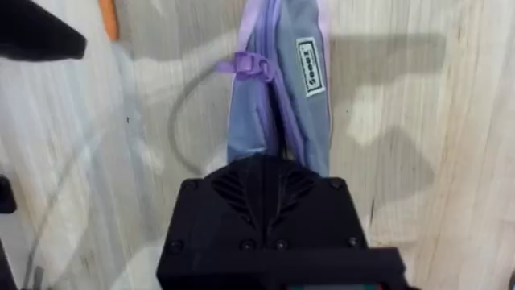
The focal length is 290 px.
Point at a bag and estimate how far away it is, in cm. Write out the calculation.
Location: (279, 112)
Opposite edges: (232, 89), (327, 87)
Size in pixels = √((327 − 232)² + (89 − 87)²) = 95 px
Actual size ≈ 6.5 cm
Depth = focal length × actual size ÷ size in pixels = 290 × 6.5 ÷ 95 = 19.8 cm
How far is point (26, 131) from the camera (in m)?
0.32
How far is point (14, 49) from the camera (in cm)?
13.4
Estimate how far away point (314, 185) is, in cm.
16.1
